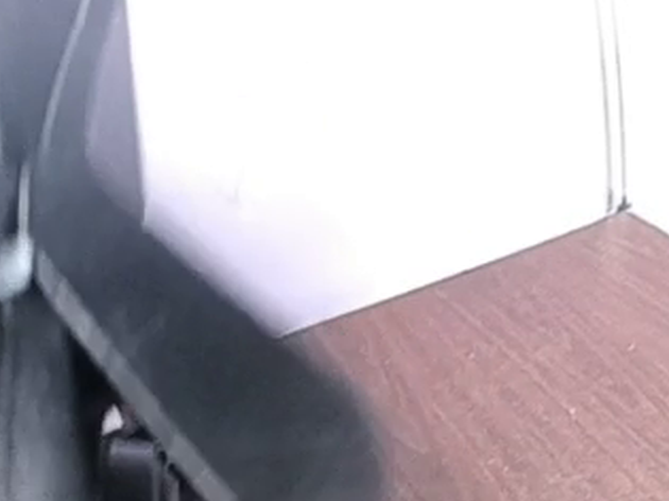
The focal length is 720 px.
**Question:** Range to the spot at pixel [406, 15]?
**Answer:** 78.5 cm

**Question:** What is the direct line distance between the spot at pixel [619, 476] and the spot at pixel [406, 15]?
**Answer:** 52.8 cm

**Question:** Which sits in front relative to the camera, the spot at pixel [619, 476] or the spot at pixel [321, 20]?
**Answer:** the spot at pixel [619, 476]

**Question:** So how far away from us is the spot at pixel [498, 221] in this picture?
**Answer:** 92.6 cm

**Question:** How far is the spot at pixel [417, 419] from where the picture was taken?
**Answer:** 64.7 cm

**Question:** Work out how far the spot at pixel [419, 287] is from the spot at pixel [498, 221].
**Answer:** 15.9 cm

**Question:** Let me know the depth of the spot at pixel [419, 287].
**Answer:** 84.9 cm

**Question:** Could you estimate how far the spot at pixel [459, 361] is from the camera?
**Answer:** 71.2 cm

